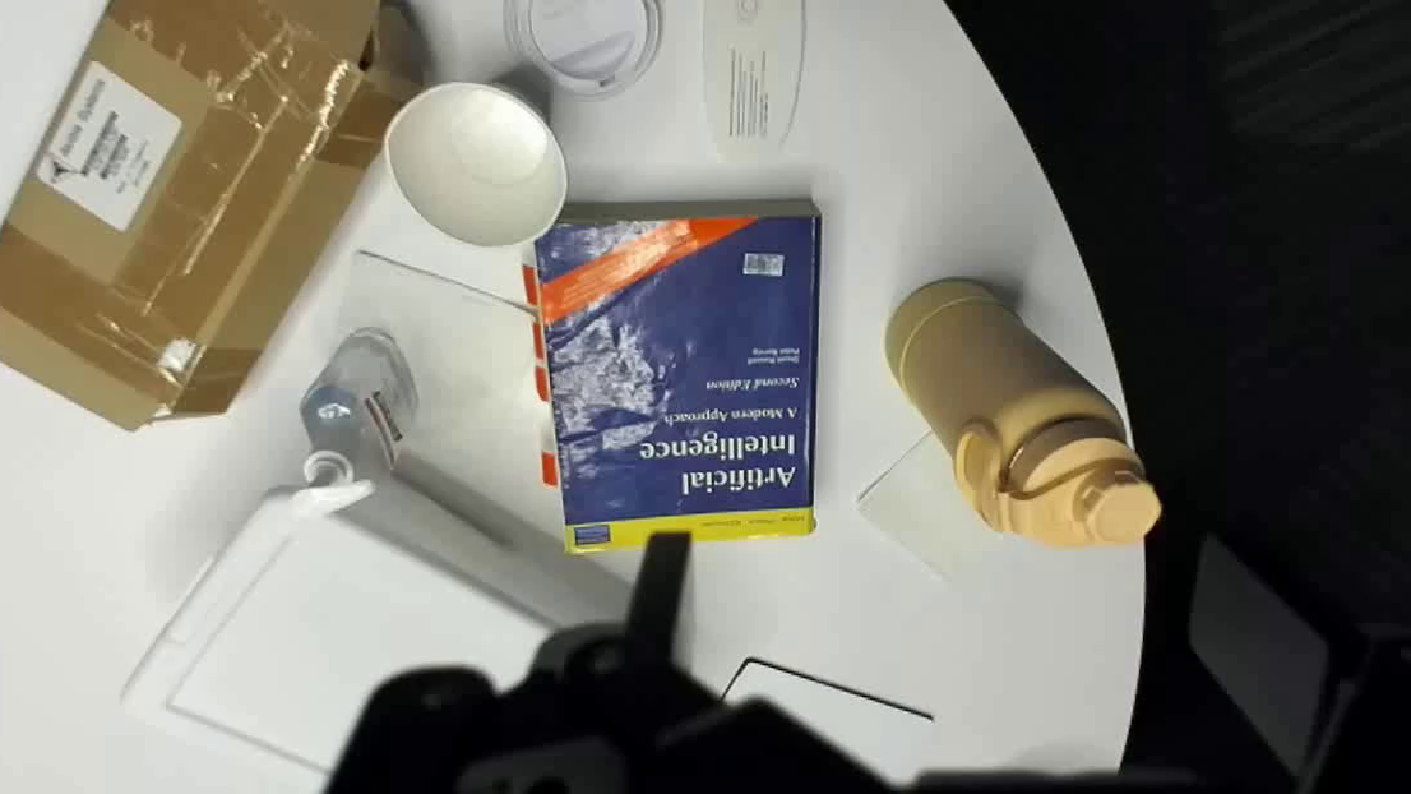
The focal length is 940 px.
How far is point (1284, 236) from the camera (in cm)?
150.7
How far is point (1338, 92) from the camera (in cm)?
140.7
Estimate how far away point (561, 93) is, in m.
0.584
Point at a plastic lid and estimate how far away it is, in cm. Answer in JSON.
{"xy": [590, 40], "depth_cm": 56.0}
